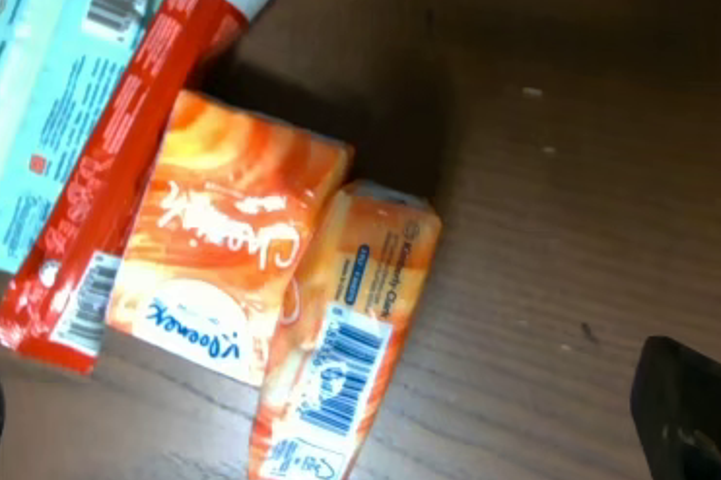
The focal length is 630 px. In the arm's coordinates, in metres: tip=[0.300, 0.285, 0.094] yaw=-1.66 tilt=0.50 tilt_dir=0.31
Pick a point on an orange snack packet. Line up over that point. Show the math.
Orange snack packet: at (356, 288)
Where the gripper would land: (352, 328)
Gap right in the image: about 0.001 m
Gap up in the image: about 0.009 m
Image right, in the arm's axes = (cos(yaw), sin(yaw)) = (cos(-1.66), sin(-1.66)) = (-0.089, -0.996)
Image up, in the arm's axes = (-sin(yaw), cos(yaw)) = (0.996, -0.089)
Move = gap right * image right + gap up * image up = 0.001 * (-0.089, -0.996) + 0.009 * (0.996, -0.089) = (0.009, -0.002) m
New position = tip + move = (0.300, 0.285) + (0.009, -0.002) = (0.309, 0.283) m
Length of the move = sqrt(0.009^2 + (-0.002)^2) = 0.009 m
Lined up before the move (within 0.02 m)? 0.009 < 0.02, so yes
